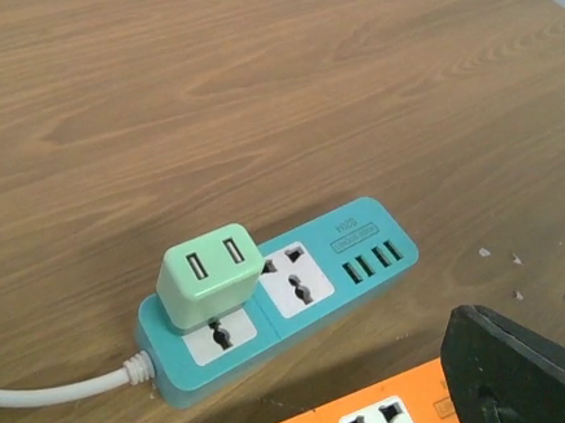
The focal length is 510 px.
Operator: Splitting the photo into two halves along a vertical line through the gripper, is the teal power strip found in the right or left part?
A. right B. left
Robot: A. right
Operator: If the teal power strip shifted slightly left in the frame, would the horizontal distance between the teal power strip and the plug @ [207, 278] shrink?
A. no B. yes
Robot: B. yes
